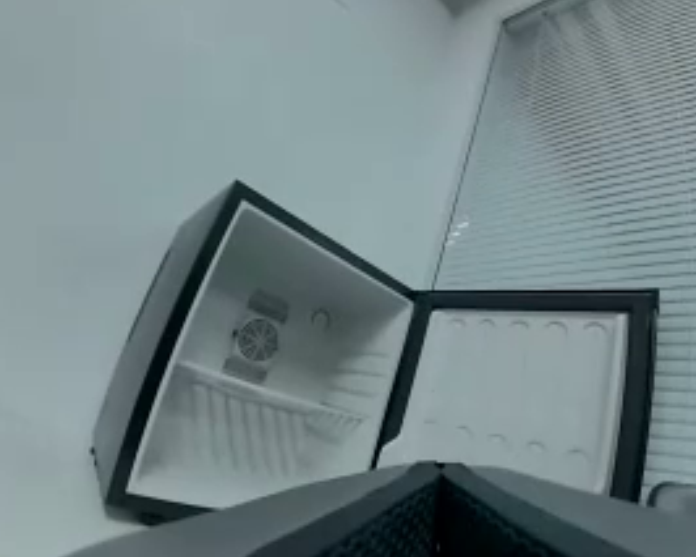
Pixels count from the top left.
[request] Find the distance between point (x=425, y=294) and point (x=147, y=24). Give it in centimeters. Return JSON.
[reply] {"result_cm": 90.7}
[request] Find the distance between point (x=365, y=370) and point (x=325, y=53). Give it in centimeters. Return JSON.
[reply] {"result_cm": 93.5}
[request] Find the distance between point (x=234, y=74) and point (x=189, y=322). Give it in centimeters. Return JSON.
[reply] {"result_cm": 72.4}
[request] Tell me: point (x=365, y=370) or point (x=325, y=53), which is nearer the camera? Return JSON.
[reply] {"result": "point (x=365, y=370)"}
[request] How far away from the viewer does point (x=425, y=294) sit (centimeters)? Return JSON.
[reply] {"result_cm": 74.7}
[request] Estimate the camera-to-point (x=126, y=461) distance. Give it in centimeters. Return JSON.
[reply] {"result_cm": 45.9}
